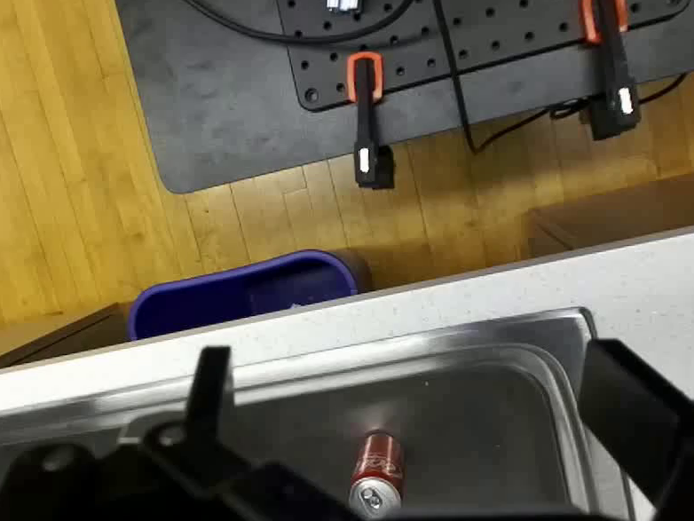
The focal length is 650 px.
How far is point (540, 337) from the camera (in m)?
0.579
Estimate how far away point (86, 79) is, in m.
1.480
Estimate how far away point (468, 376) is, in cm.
61.2
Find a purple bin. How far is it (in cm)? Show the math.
Location: (245, 288)
Edges: (129, 314), (355, 267)
Size in pixels = √((355 - 129)² + (314 - 267)²) = 231 px
True size ≈ 42.6 cm
Depth = focal length × true size / size in pixels = 650 × 42.6 / 231 = 119.9 cm
